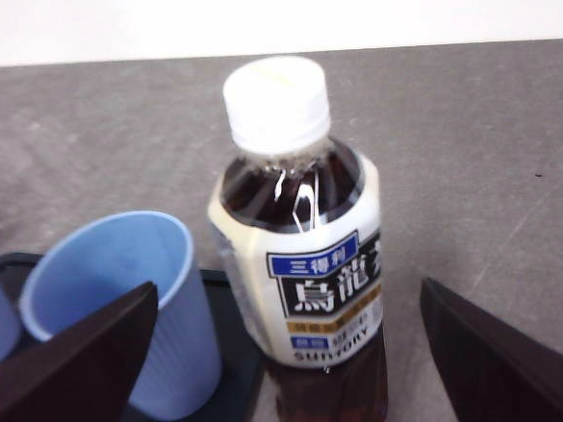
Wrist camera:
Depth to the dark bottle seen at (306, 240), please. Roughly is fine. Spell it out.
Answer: thirteen centimetres
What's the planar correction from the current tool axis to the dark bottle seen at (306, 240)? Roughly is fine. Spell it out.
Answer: right by zero centimetres and up by one centimetre
